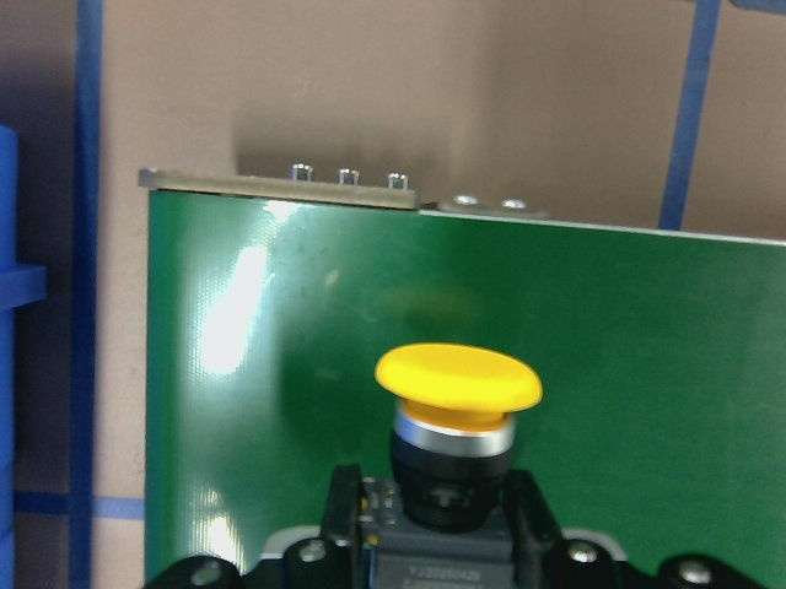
For a student exercise: find the displacement, in the gripper frame, from the fingertips to the yellow cap at 451,385.
0.1 centimeters right / 4.0 centimeters up / 2.3 centimeters back
